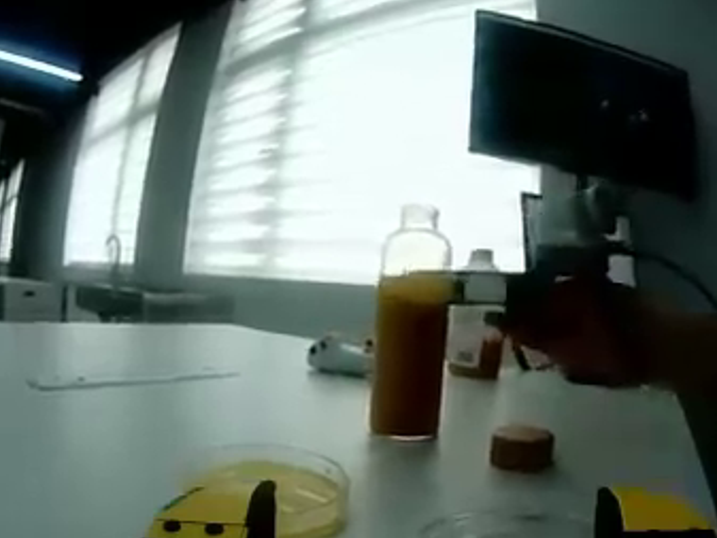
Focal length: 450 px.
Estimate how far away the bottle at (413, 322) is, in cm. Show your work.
True span ≈ 6.2 cm
Edges: (378, 318), (446, 326)
Span in pixels = sqrt((446 - 378)^2 + (326 - 318)^2) = 68 px
Depth = focal length * true span / span in pixels = 450 * 6.2 / 68 = 41.0 cm
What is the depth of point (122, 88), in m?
2.88
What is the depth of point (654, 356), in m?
0.33
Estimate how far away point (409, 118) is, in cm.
156.3
